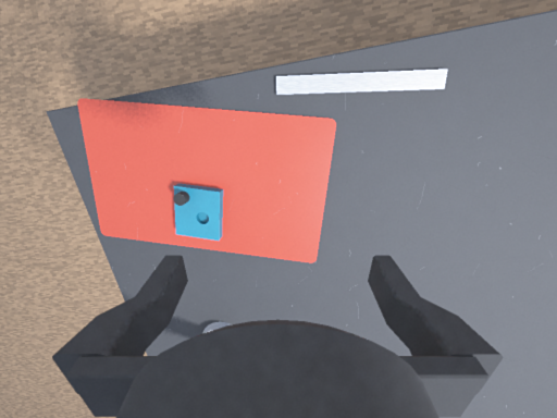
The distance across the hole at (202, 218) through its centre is 21 millimetres.
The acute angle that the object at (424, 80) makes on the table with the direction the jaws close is 1 deg.
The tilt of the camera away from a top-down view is 21 deg.
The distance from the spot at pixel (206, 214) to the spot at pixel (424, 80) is 356 millimetres.
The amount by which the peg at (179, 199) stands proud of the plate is 14 millimetres.
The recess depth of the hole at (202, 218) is 9 millimetres.
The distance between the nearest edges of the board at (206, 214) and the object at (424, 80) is 160 millimetres.
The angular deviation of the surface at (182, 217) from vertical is 90 deg.
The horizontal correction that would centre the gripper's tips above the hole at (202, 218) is 172 millimetres.
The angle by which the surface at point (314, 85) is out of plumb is 90 deg.
